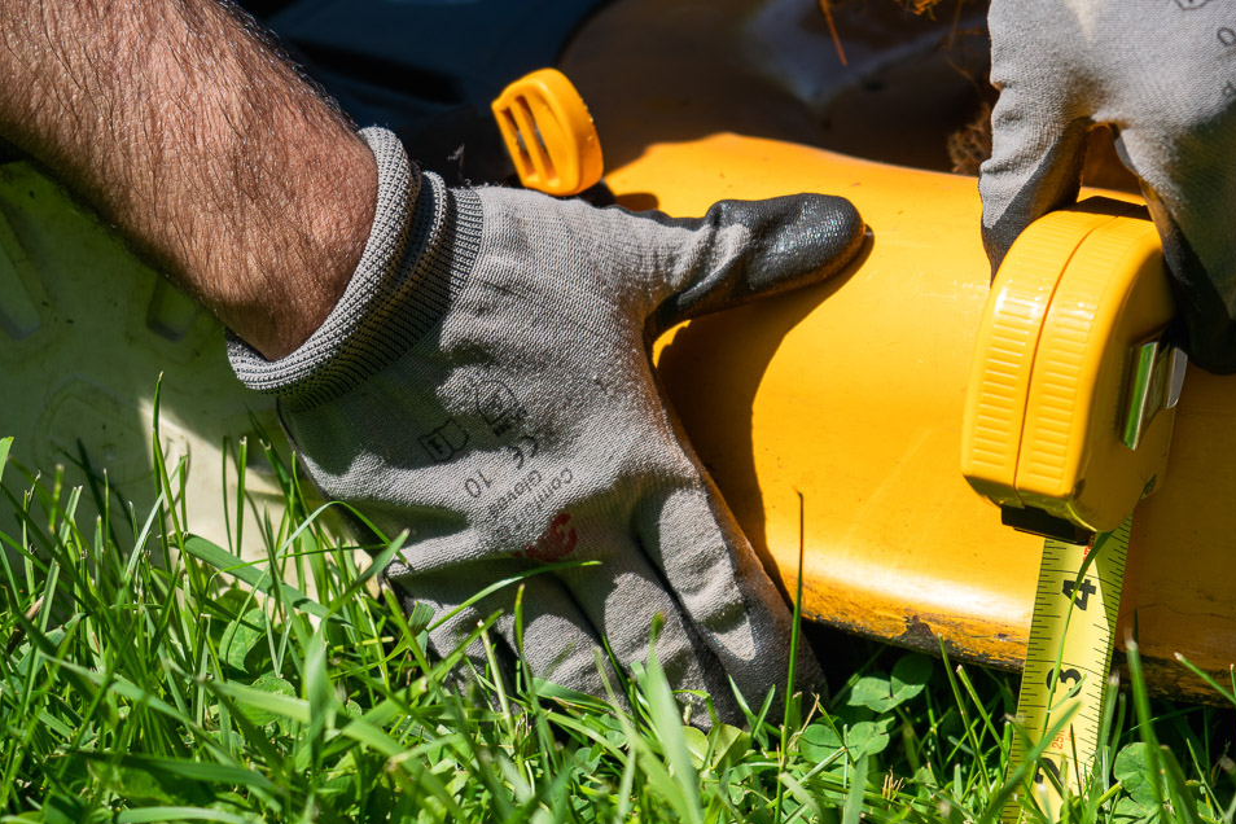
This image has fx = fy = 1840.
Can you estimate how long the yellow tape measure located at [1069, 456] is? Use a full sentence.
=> The span of the yellow tape measure located at [1069, 456] along its longest direction is 14.1 centimeters.
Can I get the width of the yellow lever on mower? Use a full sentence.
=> The real-world width of the yellow lever on mower is close to 2.5 centimeters.
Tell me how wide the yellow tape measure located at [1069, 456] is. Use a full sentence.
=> Width-wise, the yellow tape measure located at [1069, 456] comes in at 4.6 centimeters.
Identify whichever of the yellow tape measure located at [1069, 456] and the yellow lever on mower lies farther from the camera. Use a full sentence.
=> Checking the yellow tape measure located at [1069, 456] against the yellow lever on mower, the farther from the camera turns out to be the yellow lever on mower.
